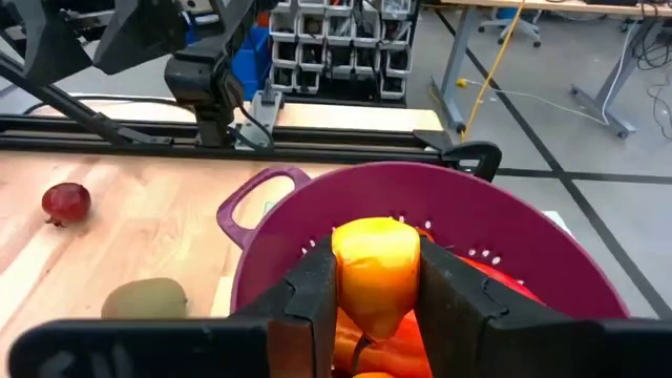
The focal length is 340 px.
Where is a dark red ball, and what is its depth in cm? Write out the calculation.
Location: (66, 198)
Edges: (61, 183), (71, 222)
Apparent span = sqrt((71 - 61)^2 + (222 - 183)^2) = 40 px
Physical span: about 5.0 cm
Depth = focal length * physical span / apparent span = 340 * 5.0 / 40 = 42.5 cm
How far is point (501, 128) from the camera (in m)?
2.236
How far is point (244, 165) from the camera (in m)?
0.523
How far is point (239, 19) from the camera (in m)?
0.511
